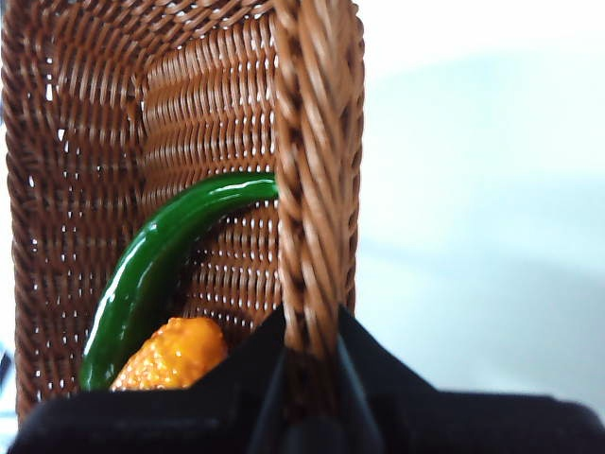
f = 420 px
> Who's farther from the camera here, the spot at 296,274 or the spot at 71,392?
The spot at 71,392 lies farther out.
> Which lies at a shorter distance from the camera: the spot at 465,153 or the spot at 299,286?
the spot at 299,286
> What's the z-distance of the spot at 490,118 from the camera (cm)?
28.6 cm or so.
